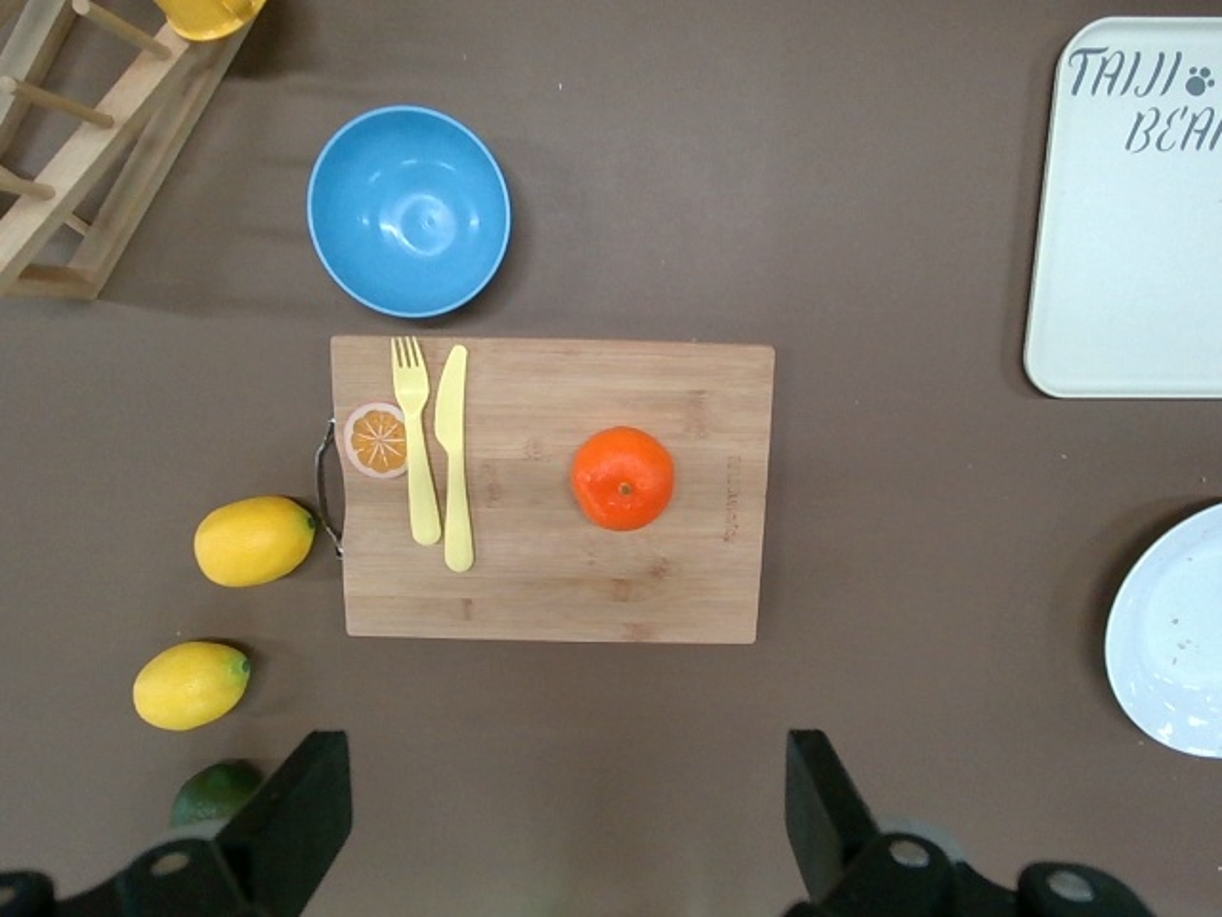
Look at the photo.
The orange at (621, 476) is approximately 7.1 cm in width.
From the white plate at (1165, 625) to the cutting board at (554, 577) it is 50.7 cm.
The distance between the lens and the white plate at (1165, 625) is 60.9 cm.
